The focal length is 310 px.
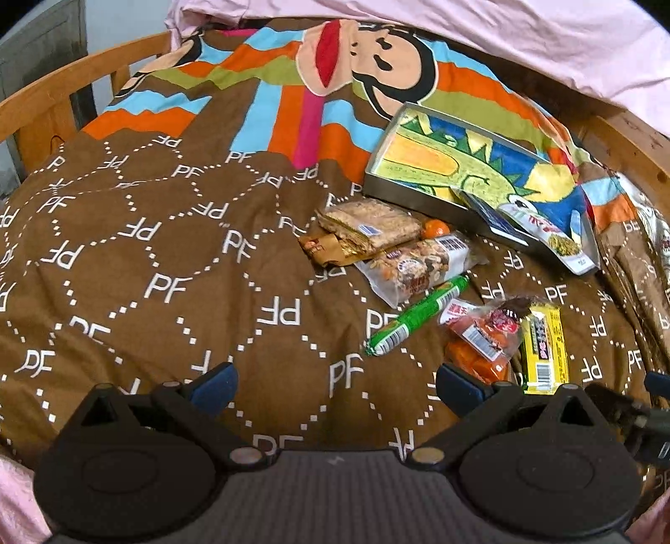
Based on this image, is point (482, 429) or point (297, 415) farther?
point (297, 415)

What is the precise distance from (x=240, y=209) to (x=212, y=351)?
0.14 meters

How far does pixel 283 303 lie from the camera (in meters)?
0.24

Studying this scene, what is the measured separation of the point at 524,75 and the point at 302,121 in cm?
76.7

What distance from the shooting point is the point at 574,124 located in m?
0.58

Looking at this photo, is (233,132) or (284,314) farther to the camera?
(233,132)

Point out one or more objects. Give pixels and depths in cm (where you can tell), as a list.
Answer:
- yellow bar [544, 345]: 24.6 cm
- nut bag [418, 265]: 26.9 cm
- green sausage stick [415, 315]: 25.2 cm
- pink quilt [503, 38]
- cracker pack [368, 223]: 29.9 cm
- orange packet [482, 341]: 22.5 cm

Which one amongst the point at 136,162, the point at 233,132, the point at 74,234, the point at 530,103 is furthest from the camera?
the point at 530,103

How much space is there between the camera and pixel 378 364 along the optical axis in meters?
0.23

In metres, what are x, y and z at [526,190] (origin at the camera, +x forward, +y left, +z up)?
(0.435, -0.319, 0.169)

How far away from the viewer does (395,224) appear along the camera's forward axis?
31.6 cm

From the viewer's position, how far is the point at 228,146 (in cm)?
35.1

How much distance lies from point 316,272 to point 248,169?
16.5 centimetres

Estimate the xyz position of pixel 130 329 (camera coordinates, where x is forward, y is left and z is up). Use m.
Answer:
(0.177, 0.142, -0.027)

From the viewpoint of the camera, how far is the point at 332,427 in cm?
18.0

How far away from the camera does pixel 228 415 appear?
182 millimetres

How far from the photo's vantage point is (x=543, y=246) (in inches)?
12.68

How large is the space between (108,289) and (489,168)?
1.779 ft
